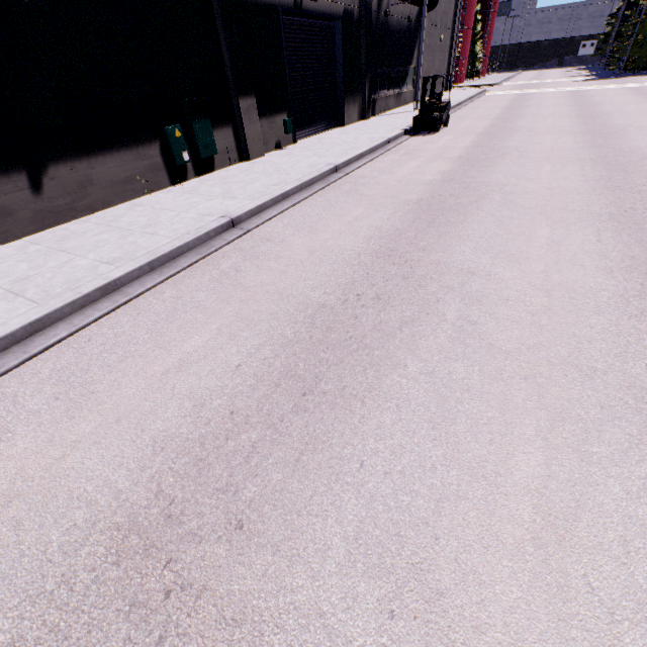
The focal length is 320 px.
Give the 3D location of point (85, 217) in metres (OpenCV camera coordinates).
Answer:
(-5.89, -2.62, 8.01)

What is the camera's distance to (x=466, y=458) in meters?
2.67

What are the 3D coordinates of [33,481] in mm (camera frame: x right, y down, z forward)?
(-2513, 1373, 2807)

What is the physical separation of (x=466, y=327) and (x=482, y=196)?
531 centimetres

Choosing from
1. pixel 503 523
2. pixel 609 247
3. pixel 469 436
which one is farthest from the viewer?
pixel 609 247

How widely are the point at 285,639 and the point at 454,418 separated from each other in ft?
6.72

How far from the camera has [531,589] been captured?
78.1 inches

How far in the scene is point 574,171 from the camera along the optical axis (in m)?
8.85

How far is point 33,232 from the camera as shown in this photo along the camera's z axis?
729 centimetres

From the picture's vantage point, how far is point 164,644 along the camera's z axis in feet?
6.29

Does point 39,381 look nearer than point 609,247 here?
Yes

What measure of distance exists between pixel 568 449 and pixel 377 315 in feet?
7.84

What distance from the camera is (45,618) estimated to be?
2.06 meters

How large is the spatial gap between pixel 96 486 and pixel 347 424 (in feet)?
7.21

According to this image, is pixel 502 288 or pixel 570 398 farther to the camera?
pixel 502 288

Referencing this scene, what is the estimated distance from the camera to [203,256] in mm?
6172

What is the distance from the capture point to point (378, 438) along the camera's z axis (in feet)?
9.46

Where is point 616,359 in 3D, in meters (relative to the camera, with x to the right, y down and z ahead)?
(3.07, 0.38, 3.40)

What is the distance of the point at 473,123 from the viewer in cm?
1698

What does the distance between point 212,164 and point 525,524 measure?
40.2 feet

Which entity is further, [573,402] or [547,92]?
[547,92]

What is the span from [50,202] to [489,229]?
9589 mm

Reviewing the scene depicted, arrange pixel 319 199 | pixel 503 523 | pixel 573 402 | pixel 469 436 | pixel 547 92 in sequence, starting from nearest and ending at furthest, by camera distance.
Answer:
pixel 503 523 < pixel 469 436 < pixel 573 402 < pixel 319 199 < pixel 547 92
